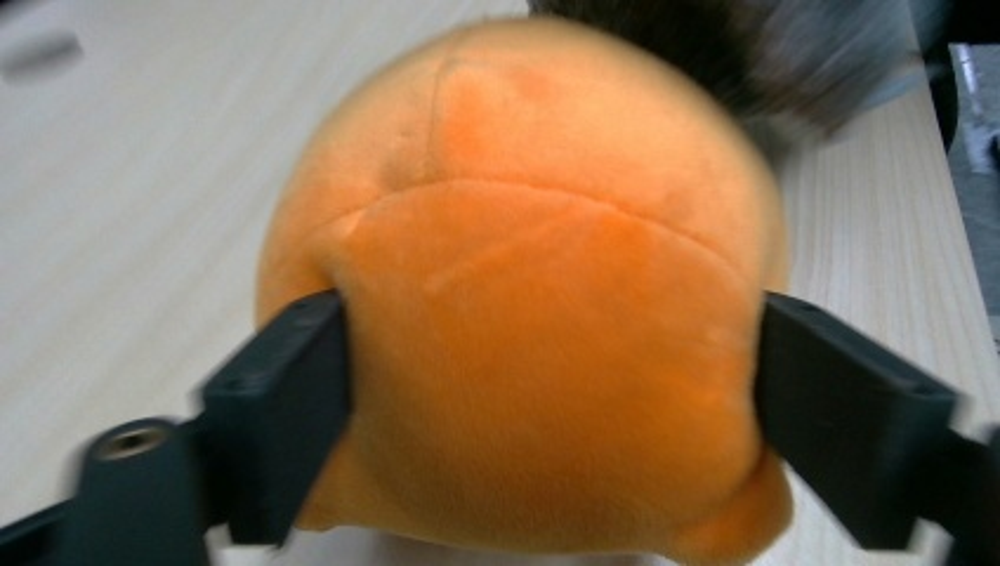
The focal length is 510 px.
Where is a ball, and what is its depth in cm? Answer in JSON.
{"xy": [520, 343], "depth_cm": 7.7}
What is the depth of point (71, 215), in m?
0.238
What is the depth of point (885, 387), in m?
0.061
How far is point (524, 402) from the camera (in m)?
0.078
